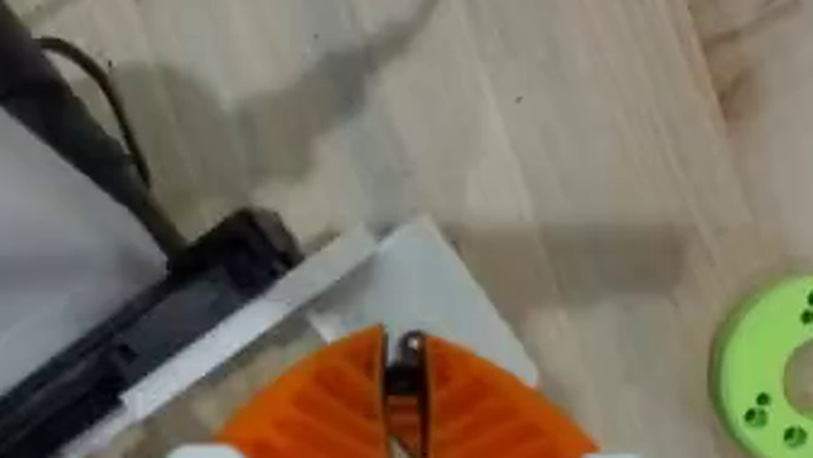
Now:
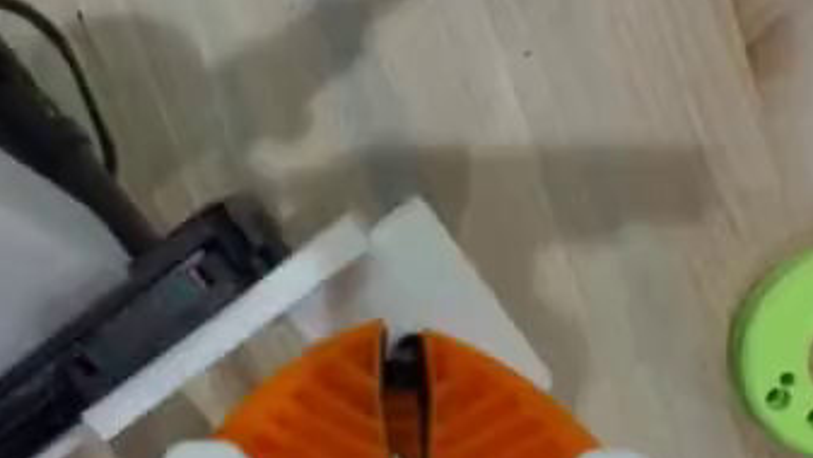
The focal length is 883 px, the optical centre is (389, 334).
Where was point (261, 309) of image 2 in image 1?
[282, 304]
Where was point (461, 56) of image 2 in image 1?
[458, 102]
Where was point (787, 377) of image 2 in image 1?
[763, 397]
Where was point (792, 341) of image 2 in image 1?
[767, 363]
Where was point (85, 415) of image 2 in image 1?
[125, 397]
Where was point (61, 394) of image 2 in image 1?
[104, 377]
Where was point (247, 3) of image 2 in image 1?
[262, 54]
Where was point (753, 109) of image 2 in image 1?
[726, 151]
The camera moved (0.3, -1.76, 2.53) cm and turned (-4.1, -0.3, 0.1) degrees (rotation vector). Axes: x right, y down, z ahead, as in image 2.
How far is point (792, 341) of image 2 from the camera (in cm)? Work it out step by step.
Same point in image 1: (767, 363)
Lens distortion: small
Without the rotation = (767, 363) rotated by (4.1, 0.3, -0.1) degrees = (773, 299)
Parallax in y = 299 − 341 = -42 px
Pixels from centre = 299 − 334 = -35 px
Depth = (focal length × move down − pixels from centre × move ahead) ÷ parallax = (883 × (-1.76) − (-35) × 2.53) ÷ (-42) = (-1554.08 − (-88.55)) ÷ (-42) = -1465.53 ÷ (-42) = 34.9 cm
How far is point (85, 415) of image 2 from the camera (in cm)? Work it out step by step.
Same point in image 1: (125, 397)
Lens distortion: small
Without the rotation = (125, 397) rotated by (4.1, 0.3, -0.1) degrees = (131, 334)
Parallax in y = 334 − 415 = -81 px
Pixels from centre = 334 − 334 = 0 px
Depth = (focal length × move down − pixels from centre × move ahead) ÷ parallax = (883 × (-1.76) − 0 × 2.53) ÷ (-81) = (-1554.08 − 0) ÷ (-81) = -1554.08 ÷ (-81) = 19.2 cm
